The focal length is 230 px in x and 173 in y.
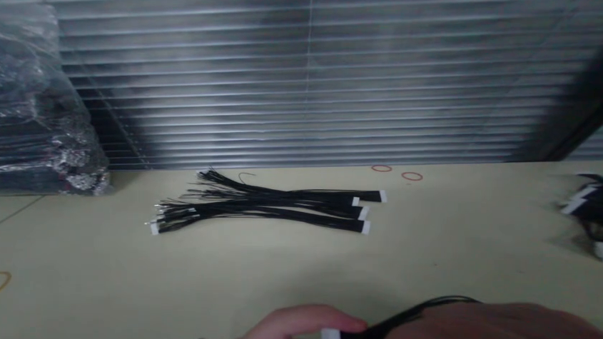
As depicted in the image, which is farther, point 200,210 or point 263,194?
point 263,194

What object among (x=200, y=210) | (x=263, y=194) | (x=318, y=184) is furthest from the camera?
(x=318, y=184)

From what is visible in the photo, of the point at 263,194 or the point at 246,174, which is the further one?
the point at 246,174

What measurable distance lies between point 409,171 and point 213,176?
39.9cm

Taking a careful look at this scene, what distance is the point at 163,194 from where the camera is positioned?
37.4 cm

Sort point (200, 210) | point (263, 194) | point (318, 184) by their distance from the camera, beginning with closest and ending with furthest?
point (200, 210)
point (263, 194)
point (318, 184)

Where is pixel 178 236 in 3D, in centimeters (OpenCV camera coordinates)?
(-16.4, 11.9, 27.2)

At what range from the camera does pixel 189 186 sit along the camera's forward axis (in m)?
0.400

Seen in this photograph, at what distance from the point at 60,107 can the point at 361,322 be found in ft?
1.632

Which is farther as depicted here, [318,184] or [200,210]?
[318,184]

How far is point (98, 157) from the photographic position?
1.179 feet

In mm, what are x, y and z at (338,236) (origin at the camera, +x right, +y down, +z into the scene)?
(48, 117, 290)

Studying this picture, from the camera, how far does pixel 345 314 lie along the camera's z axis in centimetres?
9.8

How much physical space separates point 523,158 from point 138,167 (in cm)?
80.8

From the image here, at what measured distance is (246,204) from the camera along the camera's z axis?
0.350 meters

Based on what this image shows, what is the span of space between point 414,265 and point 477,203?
20.2cm

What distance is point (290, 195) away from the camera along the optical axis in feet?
1.239

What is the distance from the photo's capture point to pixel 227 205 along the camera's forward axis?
346 mm

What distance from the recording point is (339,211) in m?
0.340

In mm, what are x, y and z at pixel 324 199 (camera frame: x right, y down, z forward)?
(36, 67, 367)

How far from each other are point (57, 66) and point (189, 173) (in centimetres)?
26.5

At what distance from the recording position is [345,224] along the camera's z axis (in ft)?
1.025

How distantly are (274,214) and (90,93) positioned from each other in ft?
1.423
